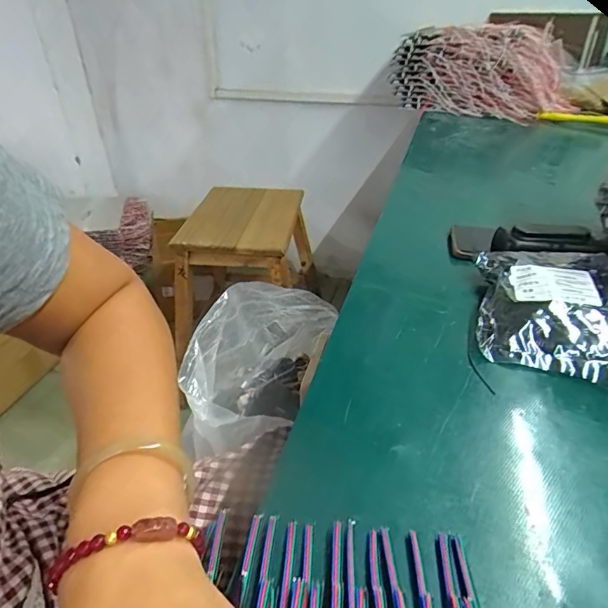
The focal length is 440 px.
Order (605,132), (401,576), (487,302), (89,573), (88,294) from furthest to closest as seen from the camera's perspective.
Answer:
1. (605,132)
2. (487,302)
3. (88,294)
4. (401,576)
5. (89,573)

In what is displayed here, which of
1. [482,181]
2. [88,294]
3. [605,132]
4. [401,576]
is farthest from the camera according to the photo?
[482,181]

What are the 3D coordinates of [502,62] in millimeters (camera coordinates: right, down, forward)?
(419, -510, 937)

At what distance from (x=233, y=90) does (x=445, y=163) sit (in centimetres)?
79.4

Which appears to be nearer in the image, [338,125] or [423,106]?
[423,106]

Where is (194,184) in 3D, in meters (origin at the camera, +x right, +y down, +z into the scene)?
(-0.435, -0.472, 1.758)

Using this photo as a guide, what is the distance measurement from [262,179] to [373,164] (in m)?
0.484

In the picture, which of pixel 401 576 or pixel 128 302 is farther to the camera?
pixel 128 302

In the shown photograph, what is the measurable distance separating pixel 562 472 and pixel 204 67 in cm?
156.7

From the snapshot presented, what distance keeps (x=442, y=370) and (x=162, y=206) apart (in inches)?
65.62

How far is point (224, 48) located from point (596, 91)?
1038mm

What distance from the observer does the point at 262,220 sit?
1.308 metres

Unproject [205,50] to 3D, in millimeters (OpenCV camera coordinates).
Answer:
(-318, -818, 1429)

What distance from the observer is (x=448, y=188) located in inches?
46.75

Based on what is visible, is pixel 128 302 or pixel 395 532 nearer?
pixel 395 532

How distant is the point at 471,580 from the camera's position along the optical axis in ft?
0.764

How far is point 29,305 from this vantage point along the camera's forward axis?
0.263m

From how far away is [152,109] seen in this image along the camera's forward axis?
5.451 ft

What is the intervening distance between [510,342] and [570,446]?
0.323 ft

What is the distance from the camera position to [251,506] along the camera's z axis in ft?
1.180

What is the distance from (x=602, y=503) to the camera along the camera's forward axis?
0.895ft

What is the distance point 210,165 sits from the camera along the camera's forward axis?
66.65 inches

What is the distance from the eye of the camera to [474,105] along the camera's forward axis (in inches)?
40.90
